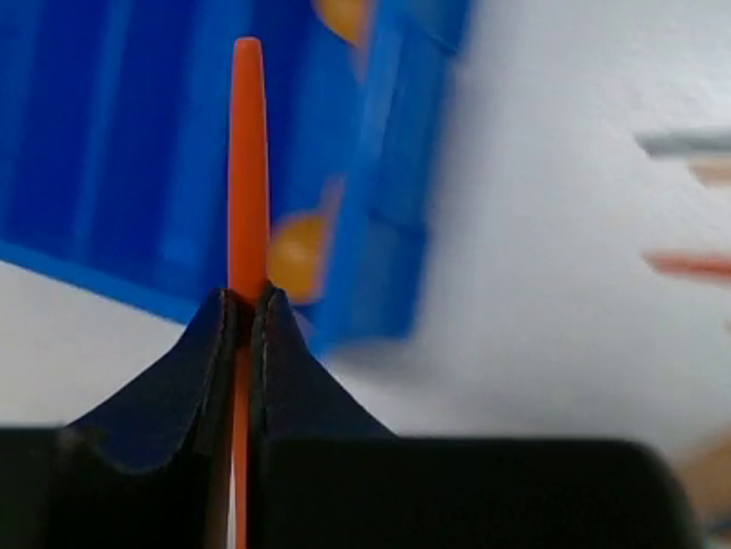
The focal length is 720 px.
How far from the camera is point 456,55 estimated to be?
31.8 cm

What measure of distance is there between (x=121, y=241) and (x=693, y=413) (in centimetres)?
29.1

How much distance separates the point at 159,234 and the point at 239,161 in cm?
28.6

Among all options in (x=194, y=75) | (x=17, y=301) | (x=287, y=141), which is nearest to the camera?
(x=287, y=141)

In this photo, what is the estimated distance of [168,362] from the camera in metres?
0.10

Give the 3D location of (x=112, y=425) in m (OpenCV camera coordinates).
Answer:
(-0.028, 0.016, 0.076)

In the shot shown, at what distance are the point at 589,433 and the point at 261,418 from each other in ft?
0.80

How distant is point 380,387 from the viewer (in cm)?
34.4

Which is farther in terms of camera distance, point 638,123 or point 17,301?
point 17,301

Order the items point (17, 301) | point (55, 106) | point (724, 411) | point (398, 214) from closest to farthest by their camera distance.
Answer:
point (724, 411) < point (398, 214) < point (55, 106) < point (17, 301)

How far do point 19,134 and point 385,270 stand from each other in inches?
10.20

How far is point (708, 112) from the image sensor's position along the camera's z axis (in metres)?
0.28

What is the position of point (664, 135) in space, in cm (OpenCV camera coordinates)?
(11.4, -5.4, 28.5)

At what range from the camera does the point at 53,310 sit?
459 mm

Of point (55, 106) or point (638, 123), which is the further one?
point (55, 106)

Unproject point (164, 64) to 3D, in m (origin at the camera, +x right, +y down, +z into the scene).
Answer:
(-0.115, -0.120, 0.392)

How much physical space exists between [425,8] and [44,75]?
0.26m

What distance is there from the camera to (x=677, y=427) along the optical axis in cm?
28.5

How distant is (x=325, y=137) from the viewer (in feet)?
1.16

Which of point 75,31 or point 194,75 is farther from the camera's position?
point 75,31

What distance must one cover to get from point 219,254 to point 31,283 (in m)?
0.20

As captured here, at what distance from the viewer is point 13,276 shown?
0.48 meters

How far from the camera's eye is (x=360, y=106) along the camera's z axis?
0.871 ft
